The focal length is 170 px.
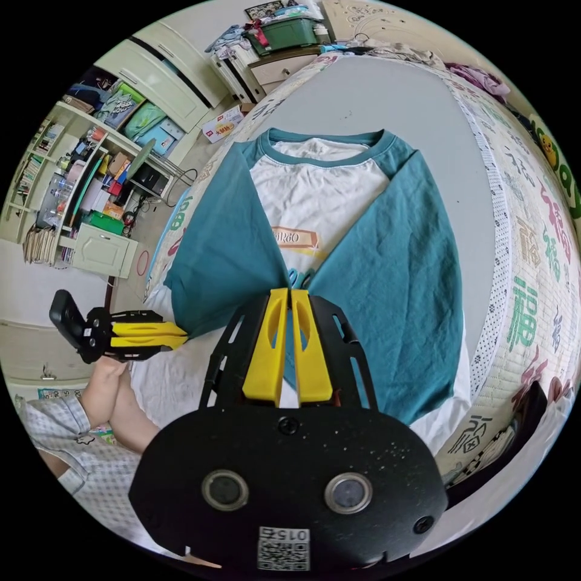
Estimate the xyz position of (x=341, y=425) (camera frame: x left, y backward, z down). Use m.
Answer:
(-0.016, -0.044, 0.042)

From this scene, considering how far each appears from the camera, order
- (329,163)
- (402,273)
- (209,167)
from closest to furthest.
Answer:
(402,273) < (329,163) < (209,167)

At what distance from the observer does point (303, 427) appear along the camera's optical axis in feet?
0.144

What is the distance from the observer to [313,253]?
199 mm

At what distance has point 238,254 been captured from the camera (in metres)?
0.232

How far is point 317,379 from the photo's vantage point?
6.4cm

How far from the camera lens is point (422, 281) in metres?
0.150

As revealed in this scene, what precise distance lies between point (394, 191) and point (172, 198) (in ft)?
6.323

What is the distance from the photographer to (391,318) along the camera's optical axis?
0.525 feet

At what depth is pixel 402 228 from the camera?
0.163m

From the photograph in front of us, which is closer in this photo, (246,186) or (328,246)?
(328,246)

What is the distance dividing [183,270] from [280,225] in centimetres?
19.1

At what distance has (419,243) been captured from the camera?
0.154 meters

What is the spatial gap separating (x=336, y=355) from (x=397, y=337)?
0.125 metres

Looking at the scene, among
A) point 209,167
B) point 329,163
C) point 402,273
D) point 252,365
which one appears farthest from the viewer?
point 209,167

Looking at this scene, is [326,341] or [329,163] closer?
[326,341]

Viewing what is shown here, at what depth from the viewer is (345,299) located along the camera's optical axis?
17.7 cm

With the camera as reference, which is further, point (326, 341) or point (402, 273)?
point (402, 273)

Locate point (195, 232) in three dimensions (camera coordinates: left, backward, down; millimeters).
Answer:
(175, -273, -118)

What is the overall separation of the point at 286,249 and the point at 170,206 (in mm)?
1771

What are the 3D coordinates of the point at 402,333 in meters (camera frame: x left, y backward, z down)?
(-0.118, -0.154, 0.039)

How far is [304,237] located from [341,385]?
0.591 ft

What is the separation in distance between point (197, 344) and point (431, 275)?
33.1 cm
